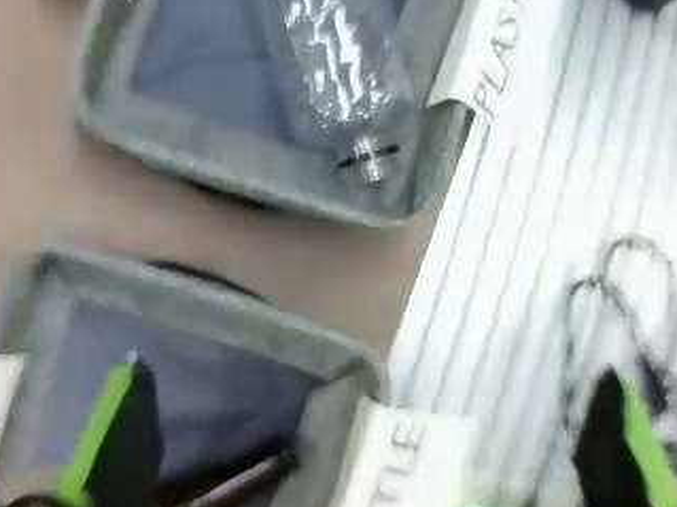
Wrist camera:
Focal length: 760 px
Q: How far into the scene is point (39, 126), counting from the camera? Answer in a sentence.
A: The depth of point (39, 126) is 45.6 centimetres.
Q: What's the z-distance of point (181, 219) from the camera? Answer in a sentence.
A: From where the picture was taken, point (181, 219) is about 47.7 centimetres away.
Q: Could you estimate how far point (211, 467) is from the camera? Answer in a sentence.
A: Point (211, 467) appears at a camera distance of 46.9 centimetres.
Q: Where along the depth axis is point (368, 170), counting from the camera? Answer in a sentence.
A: The photo places point (368, 170) at a depth of 49.0 centimetres.
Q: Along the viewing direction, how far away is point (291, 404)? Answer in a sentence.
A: The range from the camera to point (291, 404) is 47.8 centimetres.
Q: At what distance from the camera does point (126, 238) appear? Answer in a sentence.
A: The estimated depth of point (126, 238) from the camera is 47.1 centimetres.
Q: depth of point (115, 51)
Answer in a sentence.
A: The estimated depth of point (115, 51) from the camera is 44.2 centimetres.
